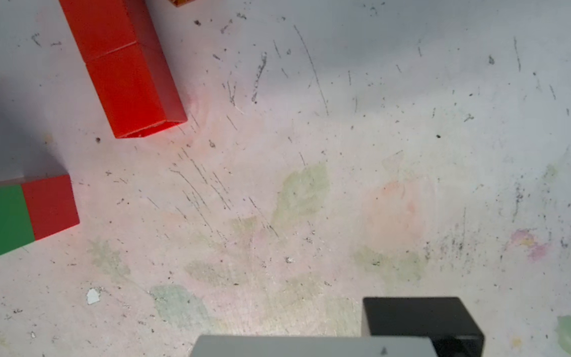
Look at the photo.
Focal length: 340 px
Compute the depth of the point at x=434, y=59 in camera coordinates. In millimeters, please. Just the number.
210
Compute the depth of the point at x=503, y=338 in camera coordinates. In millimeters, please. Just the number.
227
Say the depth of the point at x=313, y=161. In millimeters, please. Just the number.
224
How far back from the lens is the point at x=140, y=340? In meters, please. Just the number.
0.253
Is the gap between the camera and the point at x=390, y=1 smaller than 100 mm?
No
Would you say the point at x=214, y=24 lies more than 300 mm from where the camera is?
No
